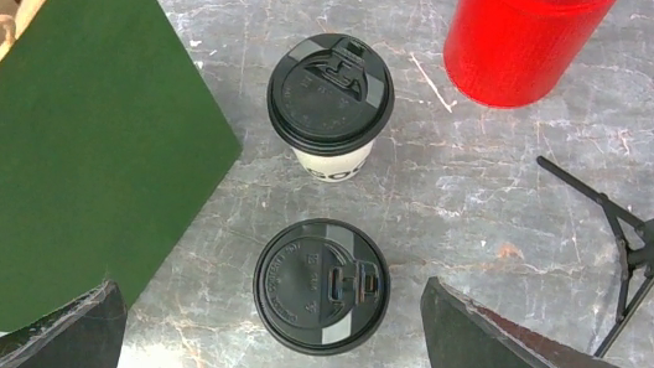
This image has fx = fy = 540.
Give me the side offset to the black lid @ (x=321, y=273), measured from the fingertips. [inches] Just about 1.2 in to the right.
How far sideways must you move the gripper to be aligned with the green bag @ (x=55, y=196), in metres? Maybe 0.125 m to the left.
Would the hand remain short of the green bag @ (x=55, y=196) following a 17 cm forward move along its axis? No
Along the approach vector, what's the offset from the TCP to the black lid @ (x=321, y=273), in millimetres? Still 116 mm.
